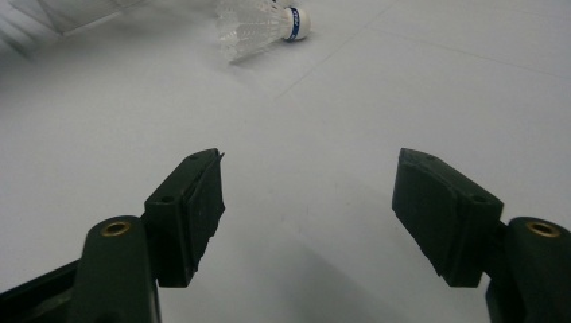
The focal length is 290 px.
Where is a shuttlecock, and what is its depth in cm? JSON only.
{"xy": [256, 23], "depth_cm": 21.9}
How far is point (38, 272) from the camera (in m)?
0.14
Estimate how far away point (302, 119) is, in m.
0.20
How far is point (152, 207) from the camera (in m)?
0.07
